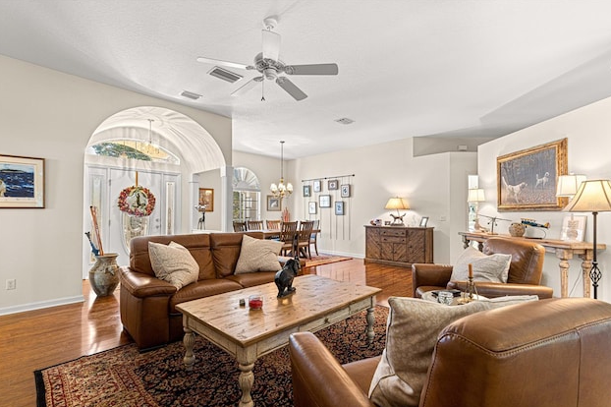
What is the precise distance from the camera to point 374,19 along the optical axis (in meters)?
2.51

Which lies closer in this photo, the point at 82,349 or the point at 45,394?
the point at 45,394

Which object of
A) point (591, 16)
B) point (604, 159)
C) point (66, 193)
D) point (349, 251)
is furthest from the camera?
point (349, 251)

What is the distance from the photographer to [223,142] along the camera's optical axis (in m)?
5.21

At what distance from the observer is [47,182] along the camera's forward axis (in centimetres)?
359

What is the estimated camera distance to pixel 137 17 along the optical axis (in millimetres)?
2530

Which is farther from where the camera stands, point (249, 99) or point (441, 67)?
point (249, 99)

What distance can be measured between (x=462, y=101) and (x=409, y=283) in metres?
2.96

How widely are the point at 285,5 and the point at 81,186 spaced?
3.45 metres

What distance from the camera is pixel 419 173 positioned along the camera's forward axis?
6392 mm

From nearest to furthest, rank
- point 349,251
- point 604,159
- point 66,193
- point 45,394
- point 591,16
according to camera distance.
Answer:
point 45,394 → point 591,16 → point 604,159 → point 66,193 → point 349,251

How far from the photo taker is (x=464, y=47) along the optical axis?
9.56ft

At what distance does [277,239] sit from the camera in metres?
6.42

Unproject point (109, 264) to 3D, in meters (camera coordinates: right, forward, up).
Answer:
(-2.71, 4.00, -0.85)

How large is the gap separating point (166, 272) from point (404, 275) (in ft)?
13.3

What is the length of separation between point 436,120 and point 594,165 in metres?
2.58

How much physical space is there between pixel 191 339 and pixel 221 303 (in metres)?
0.32

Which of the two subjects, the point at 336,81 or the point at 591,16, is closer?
the point at 591,16

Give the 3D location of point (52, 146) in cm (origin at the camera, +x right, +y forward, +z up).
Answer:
(-314, 362, 70)

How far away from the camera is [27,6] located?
2.44m

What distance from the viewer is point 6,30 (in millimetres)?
2819

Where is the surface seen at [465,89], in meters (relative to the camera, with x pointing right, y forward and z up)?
(2.21, 3.97, 1.57)

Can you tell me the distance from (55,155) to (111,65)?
1358 mm
